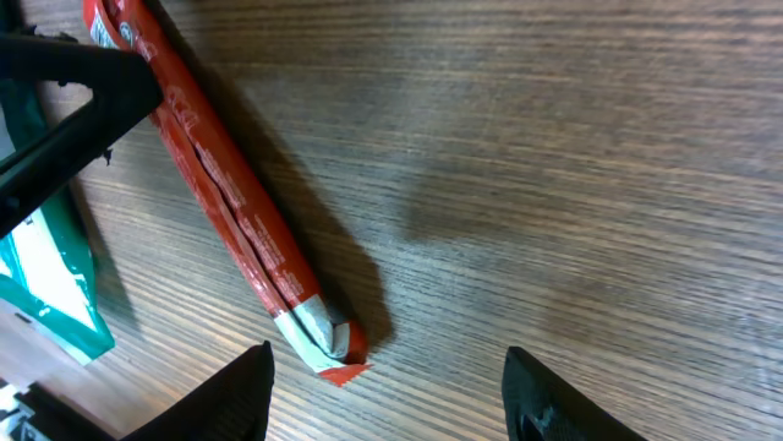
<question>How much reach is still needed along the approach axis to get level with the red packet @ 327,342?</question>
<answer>Close to 2.3 cm.</answer>
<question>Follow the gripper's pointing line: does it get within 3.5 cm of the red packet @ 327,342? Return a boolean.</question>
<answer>true</answer>
